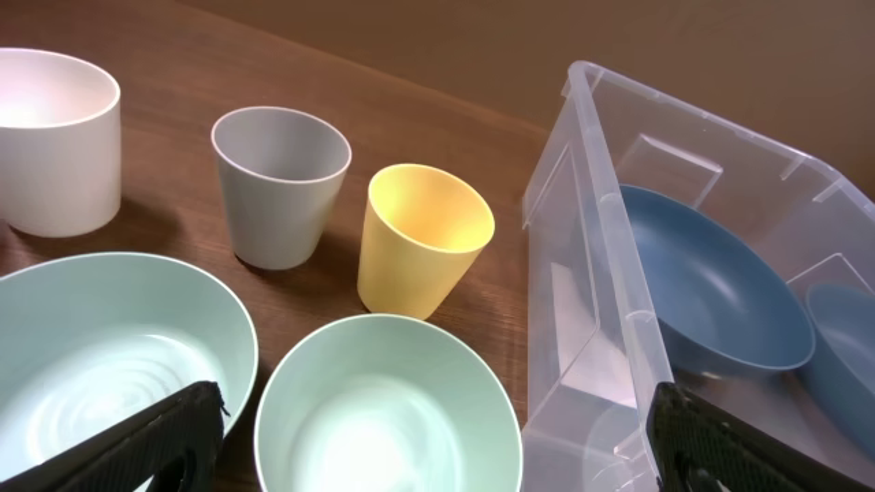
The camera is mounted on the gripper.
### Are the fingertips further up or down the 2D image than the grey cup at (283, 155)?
down

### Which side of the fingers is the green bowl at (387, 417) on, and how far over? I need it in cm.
left by 3 centimetres

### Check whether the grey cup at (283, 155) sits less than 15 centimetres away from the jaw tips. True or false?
false

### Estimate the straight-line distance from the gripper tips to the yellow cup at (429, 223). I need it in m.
0.21 metres

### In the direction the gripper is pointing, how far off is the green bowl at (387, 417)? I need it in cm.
11 centimetres

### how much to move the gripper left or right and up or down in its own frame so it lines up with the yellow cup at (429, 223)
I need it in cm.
left by 1 centimetre / down by 5 centimetres

